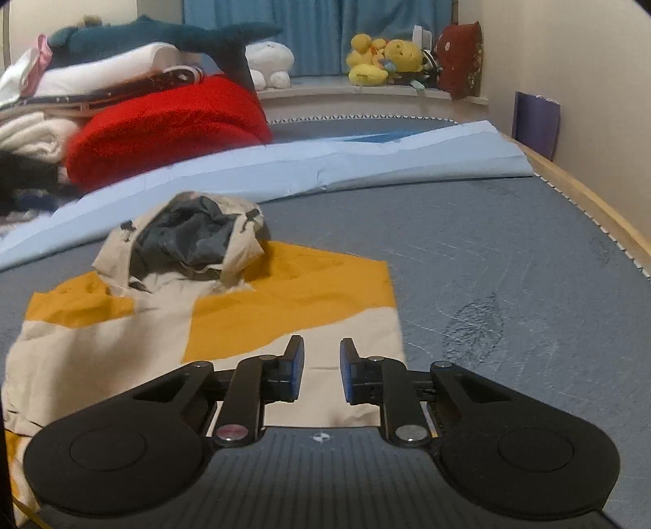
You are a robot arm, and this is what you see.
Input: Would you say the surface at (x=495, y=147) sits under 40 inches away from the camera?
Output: Yes.
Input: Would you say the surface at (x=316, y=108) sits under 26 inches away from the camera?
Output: No.
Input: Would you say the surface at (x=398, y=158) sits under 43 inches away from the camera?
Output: Yes.
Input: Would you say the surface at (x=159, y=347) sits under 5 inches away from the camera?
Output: No.
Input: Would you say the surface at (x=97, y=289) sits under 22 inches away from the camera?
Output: Yes.
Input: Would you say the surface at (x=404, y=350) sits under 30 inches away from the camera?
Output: Yes.
